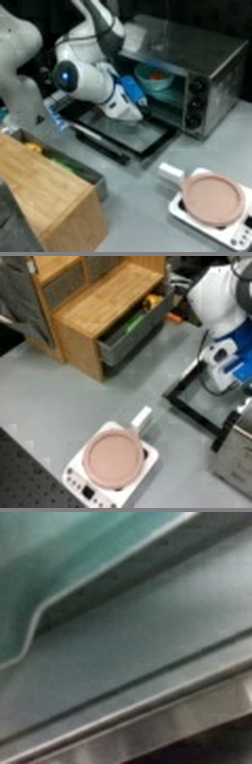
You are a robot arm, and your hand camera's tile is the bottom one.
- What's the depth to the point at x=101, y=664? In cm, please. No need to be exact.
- 12 cm
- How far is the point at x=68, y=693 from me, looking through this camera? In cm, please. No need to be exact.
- 12 cm
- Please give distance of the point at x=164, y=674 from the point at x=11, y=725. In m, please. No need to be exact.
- 0.06 m
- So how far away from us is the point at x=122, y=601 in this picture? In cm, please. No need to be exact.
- 12 cm
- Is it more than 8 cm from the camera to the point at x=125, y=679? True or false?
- true
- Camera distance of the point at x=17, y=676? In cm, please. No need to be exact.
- 13 cm
